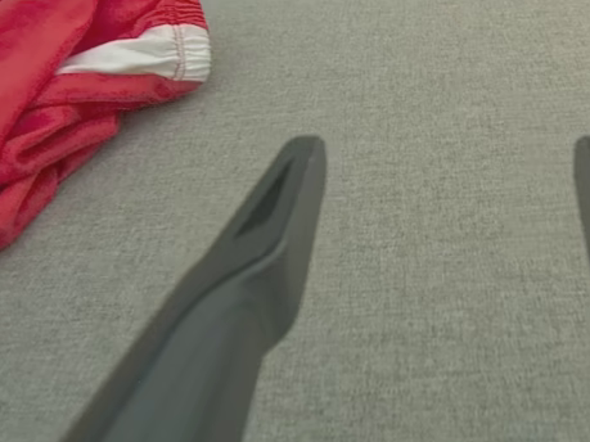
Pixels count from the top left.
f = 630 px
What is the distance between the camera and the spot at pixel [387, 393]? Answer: Its depth is about 6.6 inches.
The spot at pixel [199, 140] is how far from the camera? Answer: Close to 10.2 inches.
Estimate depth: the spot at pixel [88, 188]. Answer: 10.0 inches or so.
